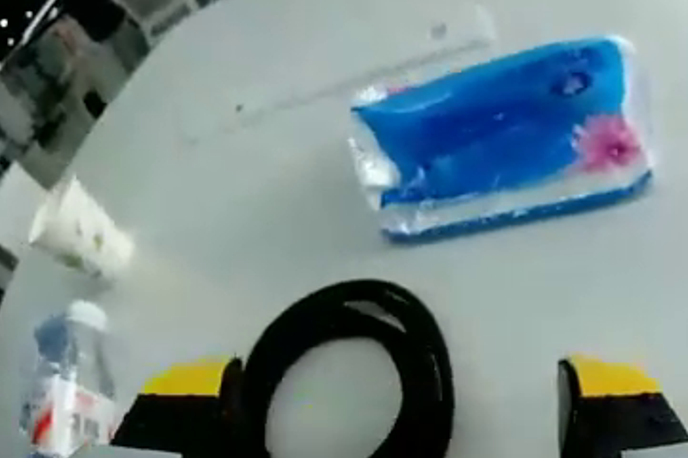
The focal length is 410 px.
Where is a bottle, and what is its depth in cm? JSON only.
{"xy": [73, 352], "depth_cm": 18.2}
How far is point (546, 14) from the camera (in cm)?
26.7
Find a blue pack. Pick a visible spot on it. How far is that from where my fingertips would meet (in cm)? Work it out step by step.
Where the fingertips would meet: at (430, 352), depth ≈ 12.8 cm
Blue pack: at (526, 136), depth ≈ 18.2 cm
Forward = object depth − fingertip depth = 18.2 − 12.8 = 5.4 cm
Right of the fingertips ≈ 5.0 cm
Down from the fingertips ≈ -7.9 cm
Straight-line distance = √(forward² + right² + down²) = √(5.4² + 5.0² + (-7.9)²) = 10.8 cm
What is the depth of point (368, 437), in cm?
13.5
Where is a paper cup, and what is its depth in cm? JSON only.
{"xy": [73, 228], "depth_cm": 23.1}
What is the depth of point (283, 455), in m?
0.140
